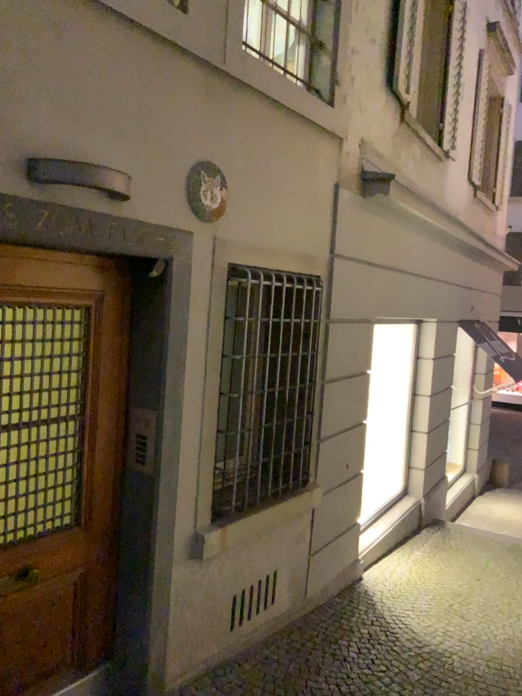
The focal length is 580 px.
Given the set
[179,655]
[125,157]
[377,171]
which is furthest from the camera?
[377,171]

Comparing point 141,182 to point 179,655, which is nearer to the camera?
point 141,182

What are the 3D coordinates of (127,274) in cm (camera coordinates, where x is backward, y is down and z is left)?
(-269, -31, 61)

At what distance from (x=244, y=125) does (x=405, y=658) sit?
10.6 ft

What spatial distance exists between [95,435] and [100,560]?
63cm

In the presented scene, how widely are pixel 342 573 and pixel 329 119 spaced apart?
3300 mm

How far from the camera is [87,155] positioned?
7.32 ft

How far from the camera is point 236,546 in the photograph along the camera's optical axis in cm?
330

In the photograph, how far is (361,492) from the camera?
4.75 metres

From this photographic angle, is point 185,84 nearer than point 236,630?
Yes

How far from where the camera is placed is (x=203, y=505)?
3.01 meters

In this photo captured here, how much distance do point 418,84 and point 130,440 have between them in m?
3.85

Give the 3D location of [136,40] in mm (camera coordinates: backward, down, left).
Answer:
(-2371, -1226, 508)

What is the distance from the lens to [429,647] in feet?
12.1

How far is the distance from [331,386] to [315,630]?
1.60 m

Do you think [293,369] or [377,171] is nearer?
[293,369]

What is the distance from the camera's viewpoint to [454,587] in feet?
15.3

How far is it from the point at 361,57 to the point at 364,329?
1.93 metres

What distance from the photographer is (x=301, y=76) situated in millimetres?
3605

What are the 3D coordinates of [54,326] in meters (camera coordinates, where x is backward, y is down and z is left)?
(-2.43, -0.06, 0.86)

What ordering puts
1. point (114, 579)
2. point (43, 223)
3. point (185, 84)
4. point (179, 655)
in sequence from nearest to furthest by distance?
point (43, 223)
point (185, 84)
point (114, 579)
point (179, 655)

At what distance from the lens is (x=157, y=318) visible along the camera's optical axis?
2.67m

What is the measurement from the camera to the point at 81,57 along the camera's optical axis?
217 centimetres
